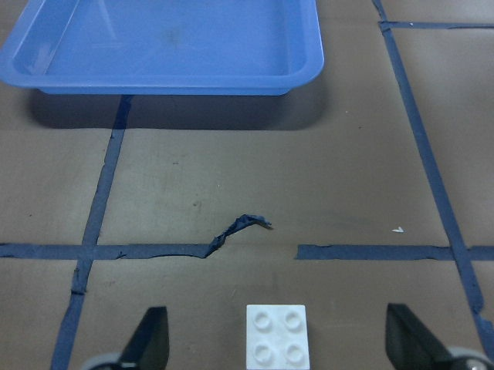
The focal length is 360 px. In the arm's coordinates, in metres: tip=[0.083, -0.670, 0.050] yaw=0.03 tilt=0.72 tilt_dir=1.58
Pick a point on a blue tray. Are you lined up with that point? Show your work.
Blue tray: pixel (67, 46)
Going straight down, the gripper lands at: (270, 332)
Gap right in the picture: about -0.183 m
Gap up in the picture: about 0.265 m
Picture right, in the arm's axes = (cos(yaw), sin(yaw)) = (cos(0.03), sin(0.03)) = (1.000, 0.030)
Picture up, in the arm's axes = (-sin(yaw), cos(yaw)) = (-0.030, 1.000)
Move = gap right * picture right + gap up * picture up = -0.183 * (1.000, 0.030) + 0.265 * (-0.030, 1.000) = (-0.191, 0.260) m
New position = tip + move = (0.083, -0.670) + (-0.191, 0.260) = (-0.108, -0.410) m
Distance to move = sqrt((-0.191)^2 + 0.260^2) = 0.323 m
Lined up (within 0.02 m)? 0.323 >= 0.02, so no
